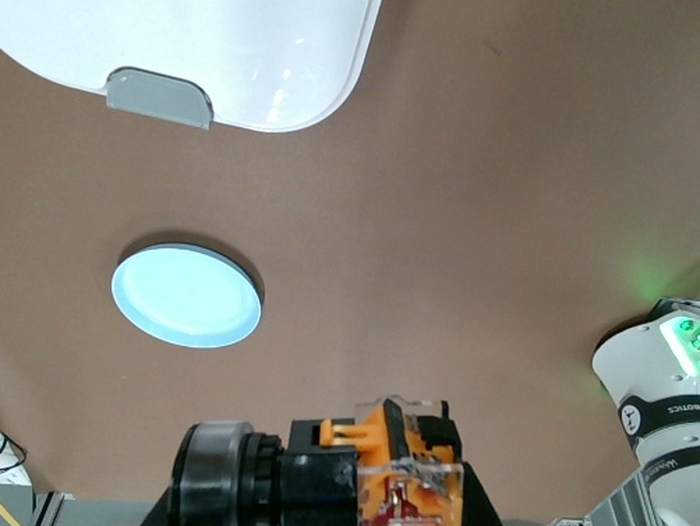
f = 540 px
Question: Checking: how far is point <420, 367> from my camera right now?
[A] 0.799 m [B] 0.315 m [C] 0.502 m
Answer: A

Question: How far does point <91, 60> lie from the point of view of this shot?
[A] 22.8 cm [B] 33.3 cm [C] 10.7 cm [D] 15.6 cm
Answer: B

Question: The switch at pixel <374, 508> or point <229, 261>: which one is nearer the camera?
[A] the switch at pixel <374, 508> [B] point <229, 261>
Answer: A

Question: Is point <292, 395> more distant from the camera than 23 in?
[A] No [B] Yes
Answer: B

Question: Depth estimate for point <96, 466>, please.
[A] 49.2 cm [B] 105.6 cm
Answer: B

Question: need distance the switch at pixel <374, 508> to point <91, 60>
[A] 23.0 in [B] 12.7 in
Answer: B

